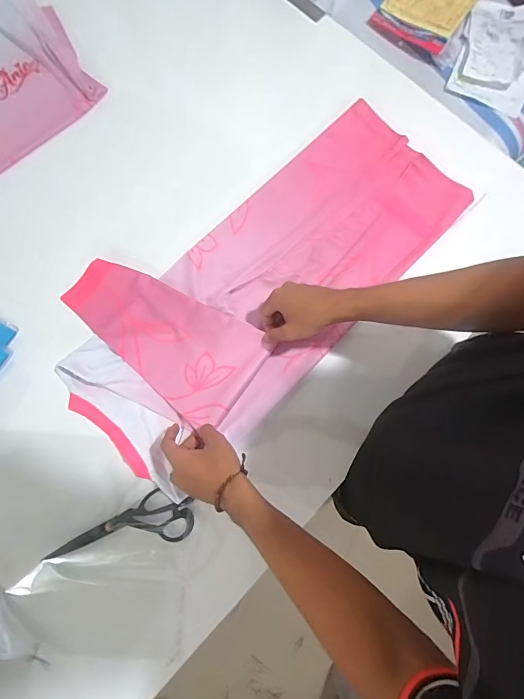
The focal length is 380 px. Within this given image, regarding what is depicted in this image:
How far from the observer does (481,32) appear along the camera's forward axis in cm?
78.6

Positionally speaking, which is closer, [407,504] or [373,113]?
[407,504]

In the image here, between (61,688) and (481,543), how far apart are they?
601 millimetres

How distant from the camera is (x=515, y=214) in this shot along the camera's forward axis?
652mm

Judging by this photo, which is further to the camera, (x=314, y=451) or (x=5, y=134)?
(x=5, y=134)

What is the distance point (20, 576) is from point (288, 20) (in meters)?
1.064

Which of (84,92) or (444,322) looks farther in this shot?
(84,92)

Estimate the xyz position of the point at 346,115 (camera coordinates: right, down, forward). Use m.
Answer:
(0.150, -0.417, 0.672)

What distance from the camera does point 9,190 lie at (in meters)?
0.674

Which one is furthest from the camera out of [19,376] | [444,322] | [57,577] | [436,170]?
[436,170]

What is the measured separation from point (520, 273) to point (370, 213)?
291 mm

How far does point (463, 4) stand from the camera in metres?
0.802

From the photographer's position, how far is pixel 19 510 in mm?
549

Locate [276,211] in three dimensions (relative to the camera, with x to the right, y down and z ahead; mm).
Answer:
(24, -239, 650)

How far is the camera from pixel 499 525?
0.216 m

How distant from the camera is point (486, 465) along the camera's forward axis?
254mm

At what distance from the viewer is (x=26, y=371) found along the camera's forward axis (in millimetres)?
594

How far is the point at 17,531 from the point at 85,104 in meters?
0.717

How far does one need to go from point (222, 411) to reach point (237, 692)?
48.35 inches

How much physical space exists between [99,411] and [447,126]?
0.759 m

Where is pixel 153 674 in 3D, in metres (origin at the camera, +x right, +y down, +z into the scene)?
(-0.148, 0.444, 0.515)

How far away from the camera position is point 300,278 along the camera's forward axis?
623 millimetres

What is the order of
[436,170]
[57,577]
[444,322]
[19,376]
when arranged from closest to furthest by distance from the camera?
1. [444,322]
2. [57,577]
3. [19,376]
4. [436,170]
